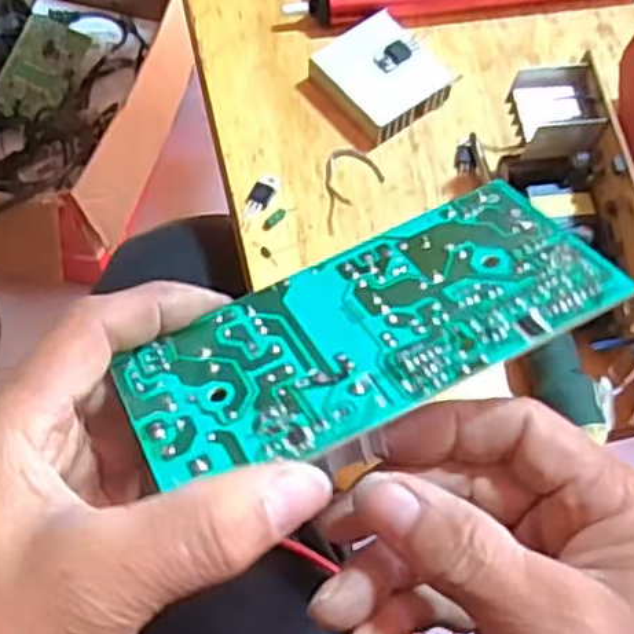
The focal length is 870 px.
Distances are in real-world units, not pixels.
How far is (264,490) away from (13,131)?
893 mm

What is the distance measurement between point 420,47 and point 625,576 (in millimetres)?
272

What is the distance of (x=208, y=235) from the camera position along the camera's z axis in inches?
17.11

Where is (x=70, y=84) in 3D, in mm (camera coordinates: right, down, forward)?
(-290, -274, 1018)

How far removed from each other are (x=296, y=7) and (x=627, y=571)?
0.317 meters

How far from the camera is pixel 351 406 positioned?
24.5 centimetres

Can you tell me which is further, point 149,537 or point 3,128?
point 3,128

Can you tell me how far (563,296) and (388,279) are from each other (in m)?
0.054

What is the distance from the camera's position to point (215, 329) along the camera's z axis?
0.912 feet

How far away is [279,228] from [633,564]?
8.55 inches

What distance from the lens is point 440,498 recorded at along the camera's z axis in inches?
9.81

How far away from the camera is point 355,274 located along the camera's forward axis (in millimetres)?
283

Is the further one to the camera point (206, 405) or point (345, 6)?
point (345, 6)

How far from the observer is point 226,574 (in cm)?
21.4

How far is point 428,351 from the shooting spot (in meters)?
0.253

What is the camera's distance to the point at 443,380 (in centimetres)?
24.5

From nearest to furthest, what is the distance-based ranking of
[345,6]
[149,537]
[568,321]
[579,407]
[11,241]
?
[149,537] < [568,321] < [579,407] < [345,6] < [11,241]

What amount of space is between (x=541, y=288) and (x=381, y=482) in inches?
2.96

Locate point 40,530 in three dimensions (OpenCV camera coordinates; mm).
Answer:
(-69, 53, 217)

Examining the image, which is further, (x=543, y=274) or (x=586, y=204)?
(x=586, y=204)

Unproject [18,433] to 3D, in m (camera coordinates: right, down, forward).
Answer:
(-0.082, 0.032, 0.239)

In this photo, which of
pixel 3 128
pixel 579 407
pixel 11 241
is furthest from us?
pixel 3 128

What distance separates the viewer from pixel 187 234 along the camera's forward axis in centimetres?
44.2
